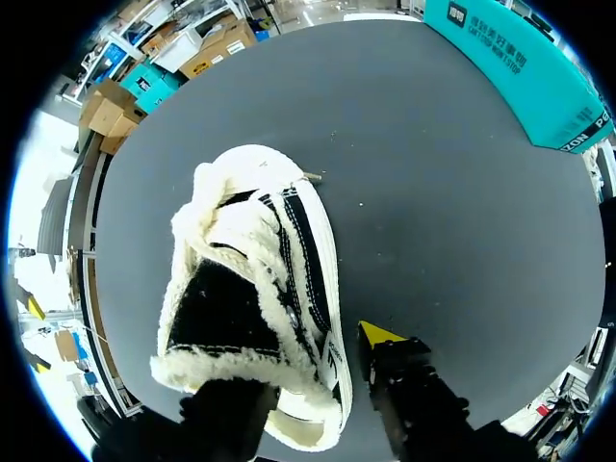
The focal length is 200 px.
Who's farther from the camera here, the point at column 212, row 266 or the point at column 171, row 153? point at column 171, row 153
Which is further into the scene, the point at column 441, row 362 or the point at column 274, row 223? point at column 441, row 362
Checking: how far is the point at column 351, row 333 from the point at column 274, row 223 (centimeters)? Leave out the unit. 11.1
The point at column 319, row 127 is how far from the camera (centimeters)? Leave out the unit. 17.8
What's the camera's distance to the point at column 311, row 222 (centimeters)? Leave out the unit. 13.5
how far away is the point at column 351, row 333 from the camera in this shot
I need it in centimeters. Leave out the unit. 15.5
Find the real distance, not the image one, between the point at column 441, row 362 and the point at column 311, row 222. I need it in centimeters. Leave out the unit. 16.6
